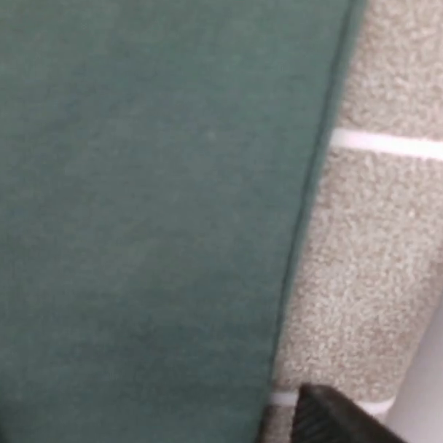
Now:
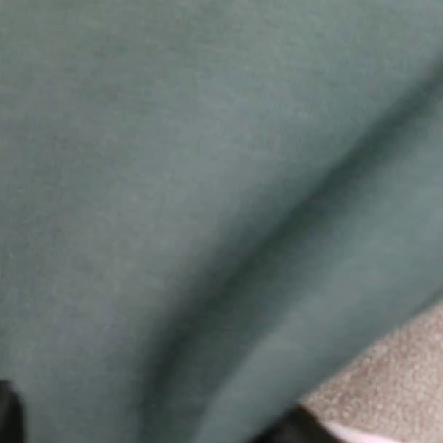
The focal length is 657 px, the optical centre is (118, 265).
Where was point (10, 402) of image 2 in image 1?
on the gripper
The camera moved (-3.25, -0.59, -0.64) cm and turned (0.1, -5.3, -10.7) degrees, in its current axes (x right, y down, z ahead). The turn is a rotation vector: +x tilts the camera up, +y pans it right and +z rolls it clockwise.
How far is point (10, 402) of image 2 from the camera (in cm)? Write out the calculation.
In image 1: it moves with the camera, so can't triangulate
Estimated depth ~ 10.5 cm
